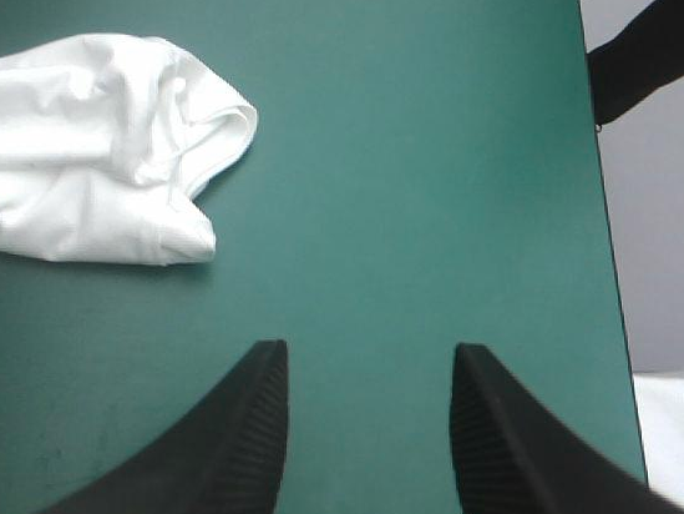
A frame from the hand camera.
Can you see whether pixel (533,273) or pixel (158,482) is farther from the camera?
Pixel (533,273).
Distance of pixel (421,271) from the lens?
41 centimetres.
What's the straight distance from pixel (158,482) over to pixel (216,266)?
31 centimetres.
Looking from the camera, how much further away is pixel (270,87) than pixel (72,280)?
7 centimetres.
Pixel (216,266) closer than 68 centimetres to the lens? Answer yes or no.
Yes.
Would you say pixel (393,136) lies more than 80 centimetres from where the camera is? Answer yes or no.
No.
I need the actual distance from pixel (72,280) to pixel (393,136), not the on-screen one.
23 centimetres.
